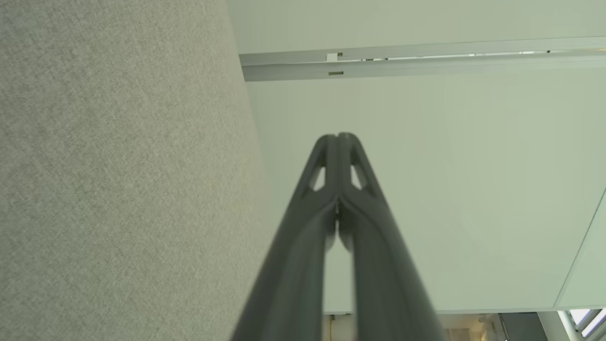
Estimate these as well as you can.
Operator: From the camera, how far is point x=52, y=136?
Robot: 7.1 inches
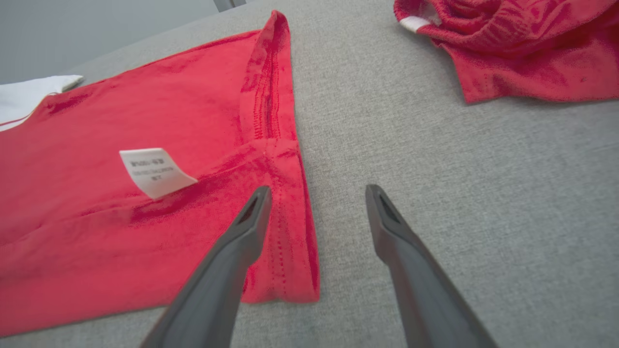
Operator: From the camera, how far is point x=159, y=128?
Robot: 7.7 inches
